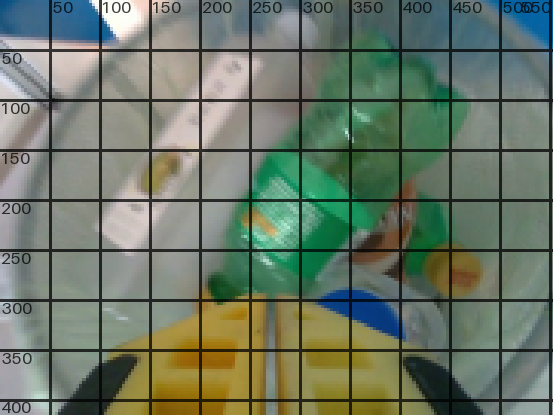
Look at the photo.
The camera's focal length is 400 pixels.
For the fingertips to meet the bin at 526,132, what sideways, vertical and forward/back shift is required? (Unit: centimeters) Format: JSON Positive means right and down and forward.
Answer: {"right_cm": 11.3, "down_cm": -1.0, "forward_cm": 9.7}
